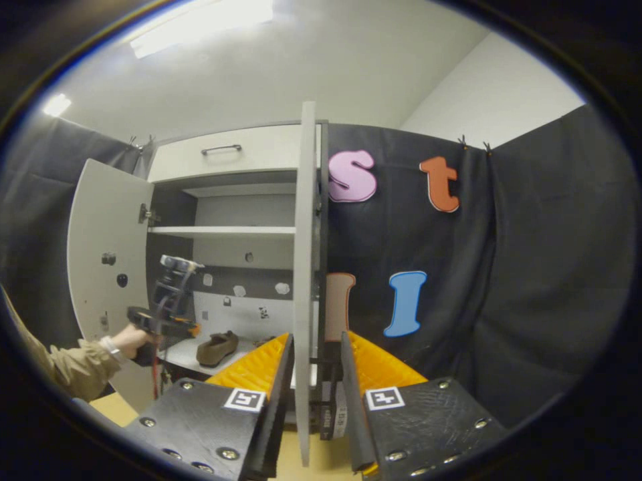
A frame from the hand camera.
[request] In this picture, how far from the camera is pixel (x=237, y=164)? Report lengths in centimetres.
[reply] 46.2 centimetres
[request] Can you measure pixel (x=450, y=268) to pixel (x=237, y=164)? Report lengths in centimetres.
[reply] 79.6 centimetres
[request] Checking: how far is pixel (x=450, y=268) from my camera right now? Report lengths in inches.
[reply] 27.2 inches
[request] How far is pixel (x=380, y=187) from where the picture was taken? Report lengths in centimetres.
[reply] 70.0 centimetres
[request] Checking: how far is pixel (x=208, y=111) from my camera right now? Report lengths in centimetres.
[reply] 134.2 centimetres
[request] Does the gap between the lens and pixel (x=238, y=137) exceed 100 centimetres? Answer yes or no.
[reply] no
